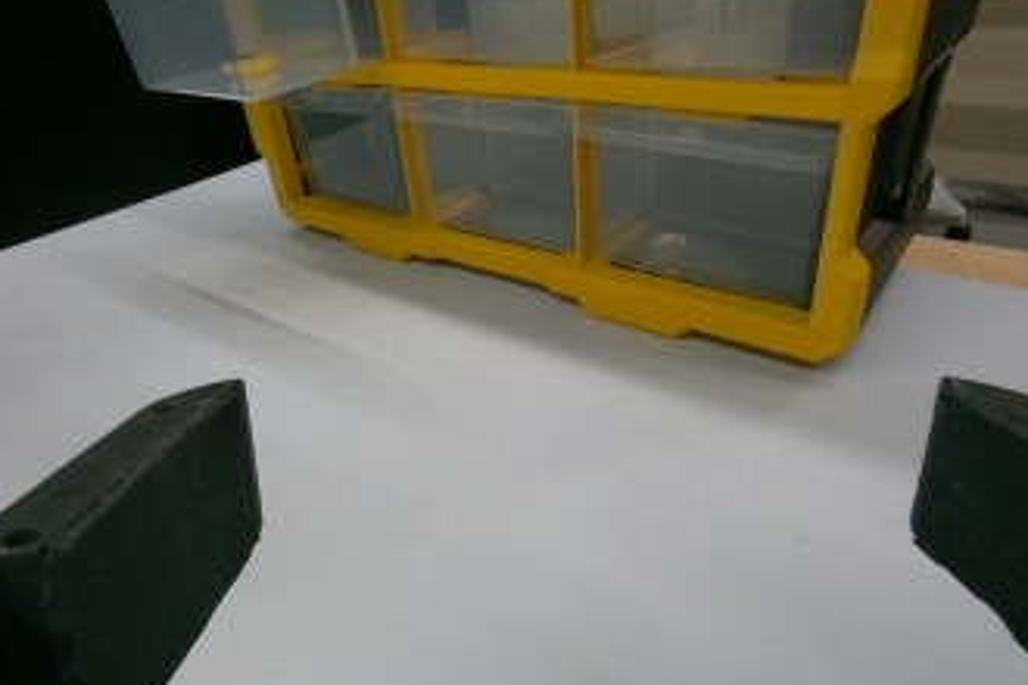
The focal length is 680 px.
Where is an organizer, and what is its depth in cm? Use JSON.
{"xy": [640, 147], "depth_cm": 29.6}
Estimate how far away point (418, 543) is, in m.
0.238
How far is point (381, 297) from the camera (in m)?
0.399
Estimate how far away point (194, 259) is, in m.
0.476
